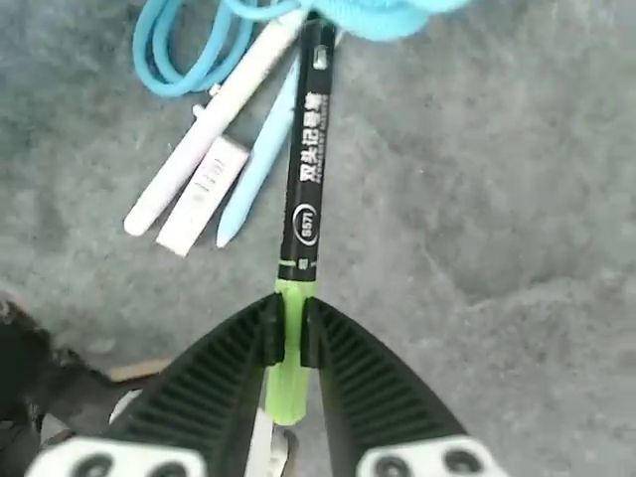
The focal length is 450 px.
how far the black marker at x=306, y=149 from point x=336, y=137
(Unit: mm) Approximately 80 mm
Where along the depth axis is point x=336, y=137, counting from the camera in mm? Approximately 212 mm
Estimate depth: the black marker at x=306, y=149. (Unit: mm) Approximately 136 mm
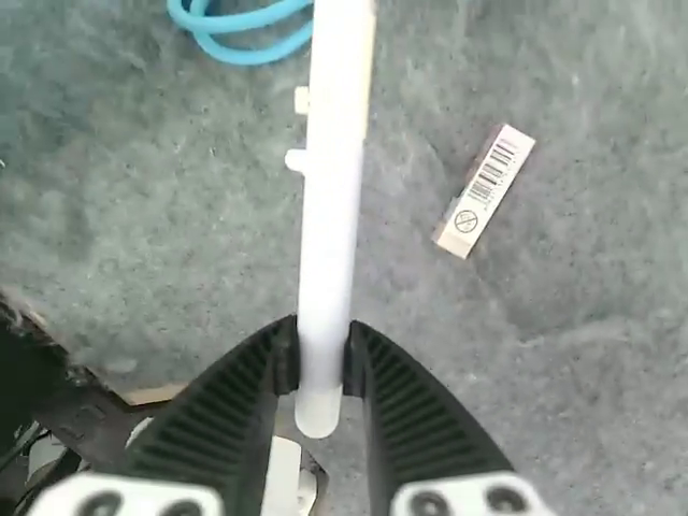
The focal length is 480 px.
how far the white pen at x=328, y=194 from point x=555, y=202
(Unit: mm) Approximately 157 mm
Where along the depth axis is the white pen at x=328, y=194, counting from the camera in mm? Approximately 108 mm
Estimate depth: point x=555, y=202. (Unit: mm) Approximately 228 mm
